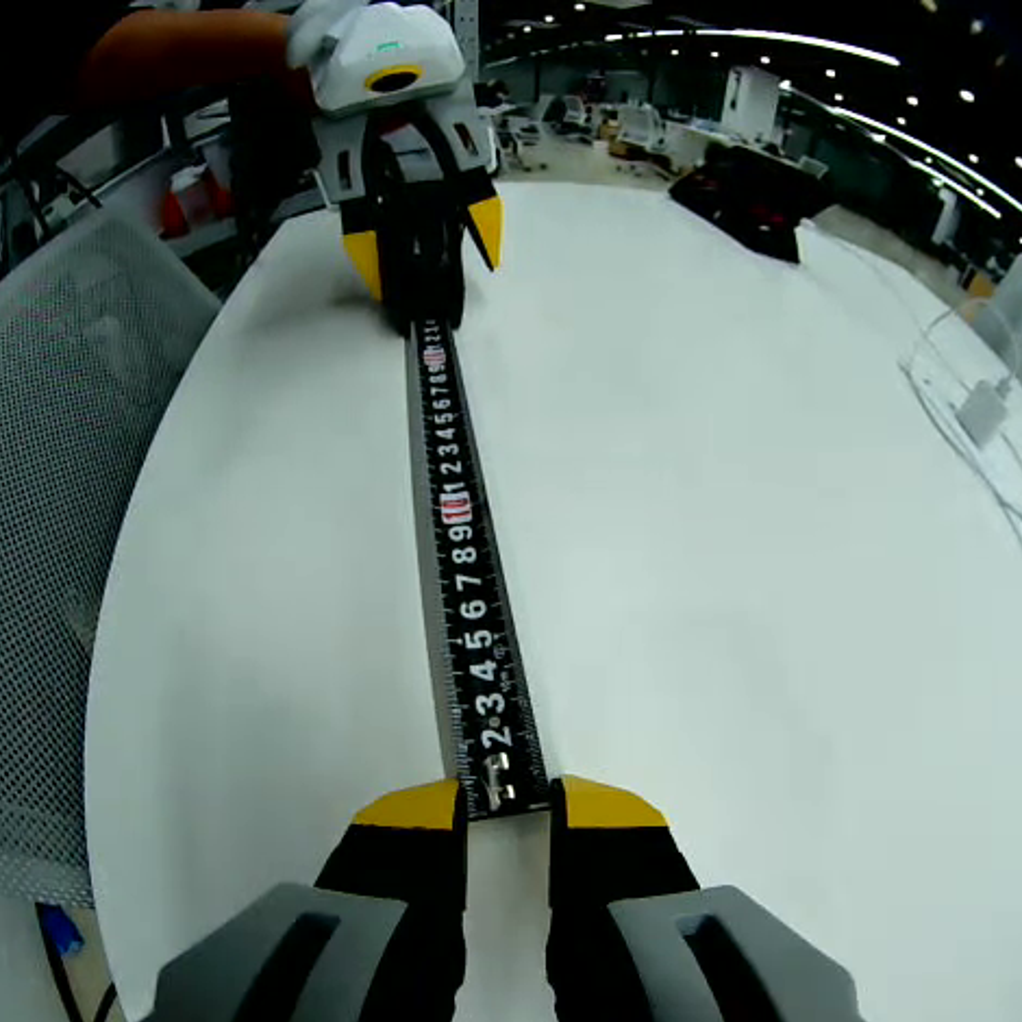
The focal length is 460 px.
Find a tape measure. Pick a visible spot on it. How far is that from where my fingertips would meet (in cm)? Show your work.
Where the fingertips would meet: at (524, 759), depth ≈ 12.5 cm
Tape measure: at (477, 668), depth ≈ 13.3 cm
Forward = object depth − fingertip depth = 13.3 − 12.5 = 0.8 cm
Right of the fingertips ≈ -1.4 cm
Down from the fingertips ≈ -2.6 cm
Straight-line distance = √(forward² + right² + down²) = √(0.8² + (-1.4)² + (-2.6)²) = 3.1 cm
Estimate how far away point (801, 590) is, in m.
0.16
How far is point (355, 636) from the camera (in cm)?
15.0
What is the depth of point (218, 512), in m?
0.18
